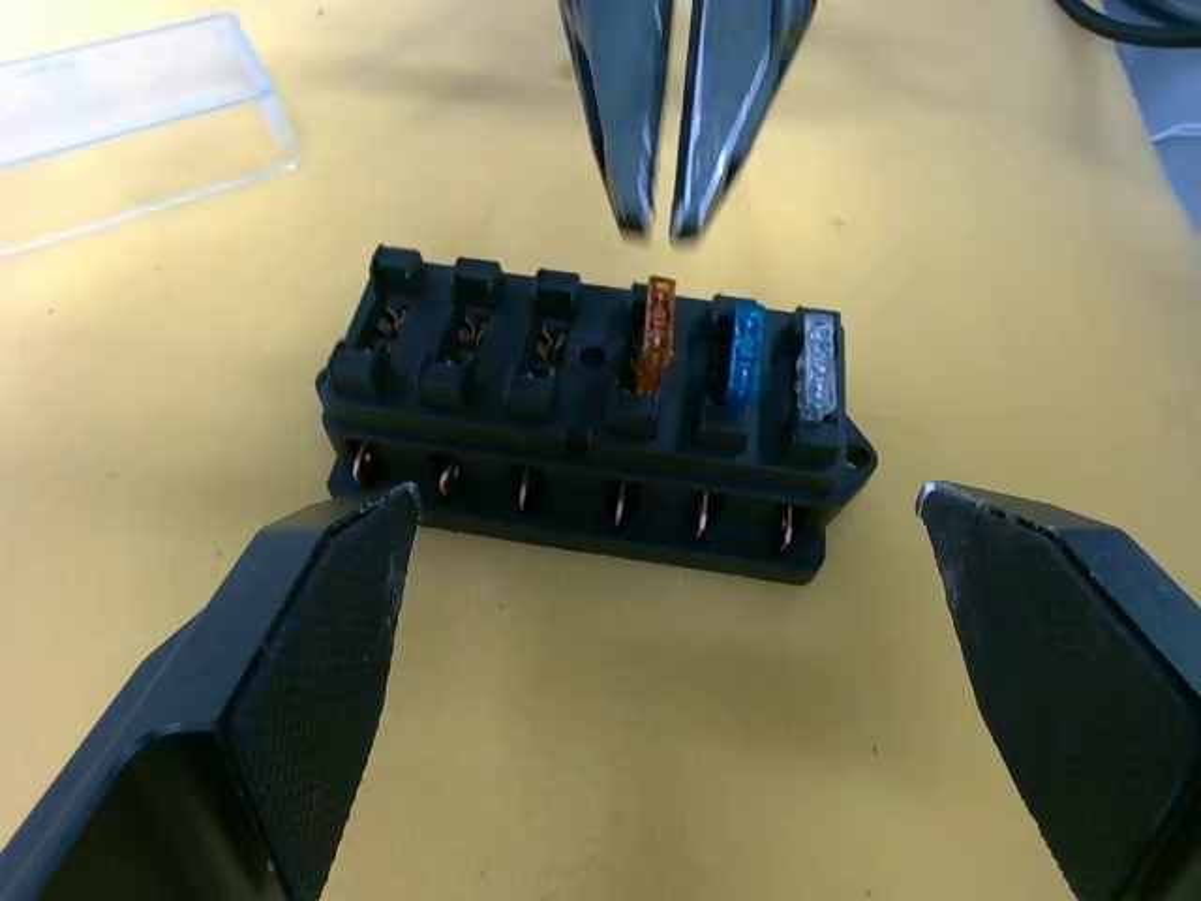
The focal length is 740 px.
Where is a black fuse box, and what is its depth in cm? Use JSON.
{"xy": [477, 385], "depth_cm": 12.9}
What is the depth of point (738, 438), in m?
0.122
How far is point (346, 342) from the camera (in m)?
0.131
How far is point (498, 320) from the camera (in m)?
0.137
